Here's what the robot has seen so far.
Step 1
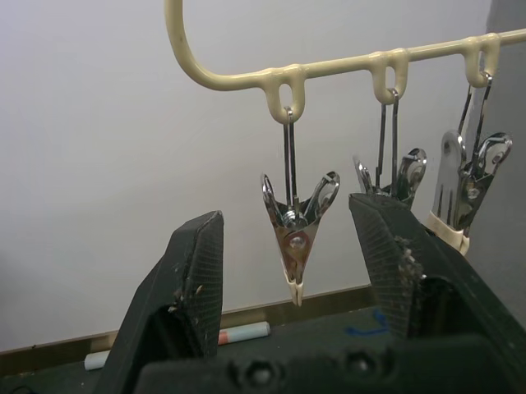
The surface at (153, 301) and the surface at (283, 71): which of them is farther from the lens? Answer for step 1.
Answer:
The surface at (283, 71).
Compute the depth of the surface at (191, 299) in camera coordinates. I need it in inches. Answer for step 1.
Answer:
Around 2.7 inches.
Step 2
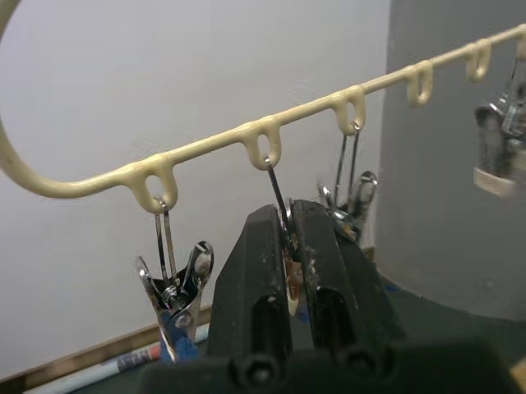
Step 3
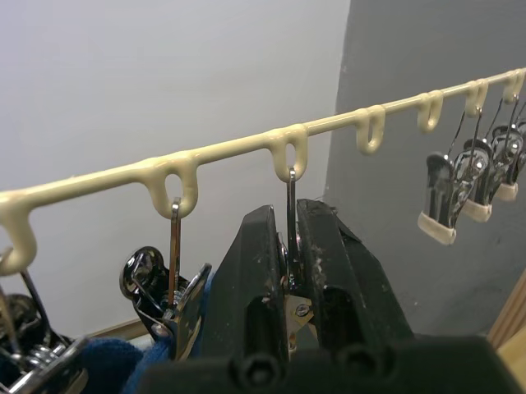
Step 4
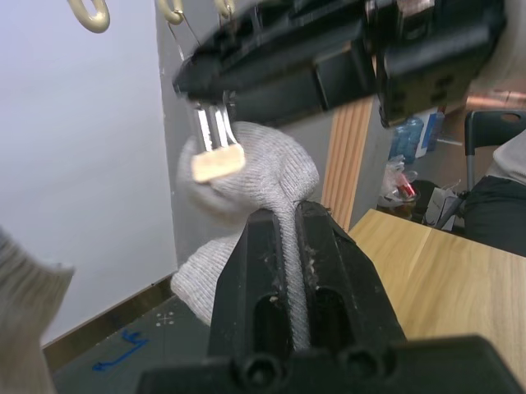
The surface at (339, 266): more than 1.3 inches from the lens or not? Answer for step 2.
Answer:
Yes.
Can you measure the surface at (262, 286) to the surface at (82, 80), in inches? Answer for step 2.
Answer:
Around 26.6 inches.
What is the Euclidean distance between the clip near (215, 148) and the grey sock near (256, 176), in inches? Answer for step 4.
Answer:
Around 0.7 inches.
